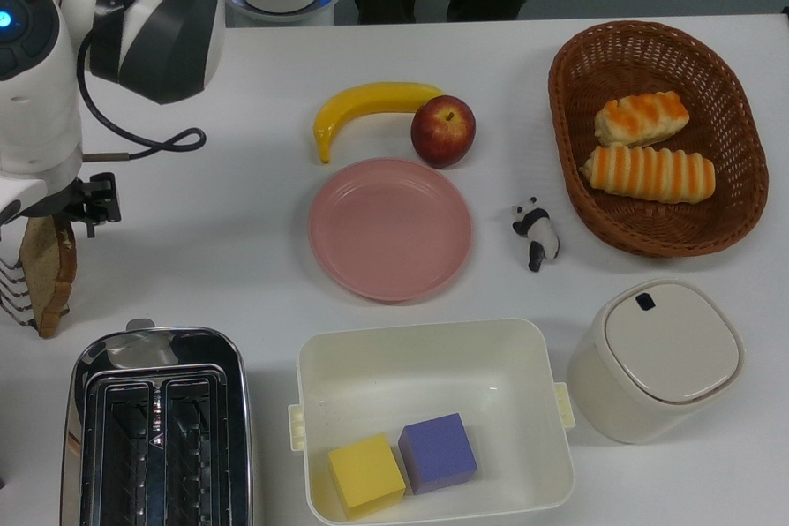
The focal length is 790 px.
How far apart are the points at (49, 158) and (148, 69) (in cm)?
10.4
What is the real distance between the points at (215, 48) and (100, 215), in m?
0.26
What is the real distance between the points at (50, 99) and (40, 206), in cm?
17.2
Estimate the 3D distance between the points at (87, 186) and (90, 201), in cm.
5.1
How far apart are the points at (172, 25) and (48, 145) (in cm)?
12.9
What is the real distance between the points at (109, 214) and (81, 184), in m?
0.04
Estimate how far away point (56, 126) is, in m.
0.57
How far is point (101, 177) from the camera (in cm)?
74.7
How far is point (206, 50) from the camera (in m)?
0.59
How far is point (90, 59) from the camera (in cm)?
58.9
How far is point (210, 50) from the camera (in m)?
0.59
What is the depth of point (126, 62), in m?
0.58
